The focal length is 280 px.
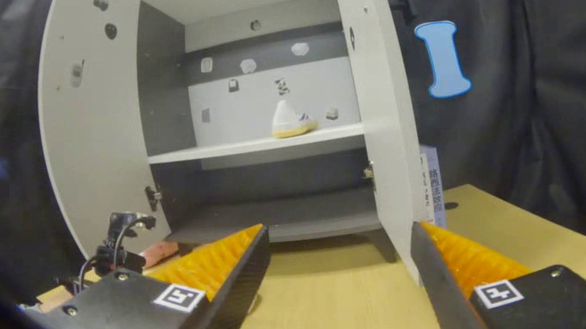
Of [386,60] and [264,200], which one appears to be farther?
[264,200]

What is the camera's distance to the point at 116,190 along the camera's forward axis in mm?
432

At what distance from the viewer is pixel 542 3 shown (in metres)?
0.50

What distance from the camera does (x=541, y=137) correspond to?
2.467 feet

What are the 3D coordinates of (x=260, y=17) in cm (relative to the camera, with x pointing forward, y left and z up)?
(70.5, 11.5, 48.8)

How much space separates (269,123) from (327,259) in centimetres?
44.4

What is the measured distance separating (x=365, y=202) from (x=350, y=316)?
11.85 inches

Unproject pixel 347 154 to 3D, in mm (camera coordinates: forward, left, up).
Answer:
(732, -148, 30)

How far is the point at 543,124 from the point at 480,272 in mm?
1115

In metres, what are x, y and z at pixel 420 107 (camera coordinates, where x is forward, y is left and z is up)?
(0.814, -0.421, 0.207)

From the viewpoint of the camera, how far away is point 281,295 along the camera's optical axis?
0.49 metres

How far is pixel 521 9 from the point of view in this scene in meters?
0.60

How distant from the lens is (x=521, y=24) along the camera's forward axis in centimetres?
62.4

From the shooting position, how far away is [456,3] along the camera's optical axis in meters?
0.67

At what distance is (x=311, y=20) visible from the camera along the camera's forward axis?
2.249 ft

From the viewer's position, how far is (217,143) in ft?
2.67

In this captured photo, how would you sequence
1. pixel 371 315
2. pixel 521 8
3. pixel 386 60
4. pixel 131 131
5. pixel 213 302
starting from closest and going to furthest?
1. pixel 213 302
2. pixel 386 60
3. pixel 371 315
4. pixel 131 131
5. pixel 521 8

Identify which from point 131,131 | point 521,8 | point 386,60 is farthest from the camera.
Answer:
point 521,8

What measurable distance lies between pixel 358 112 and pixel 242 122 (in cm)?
33.8

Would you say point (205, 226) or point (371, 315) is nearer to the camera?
point (371, 315)

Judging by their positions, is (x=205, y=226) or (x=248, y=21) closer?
(x=205, y=226)

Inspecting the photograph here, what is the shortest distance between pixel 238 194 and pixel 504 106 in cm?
96.5

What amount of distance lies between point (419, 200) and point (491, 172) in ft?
2.84
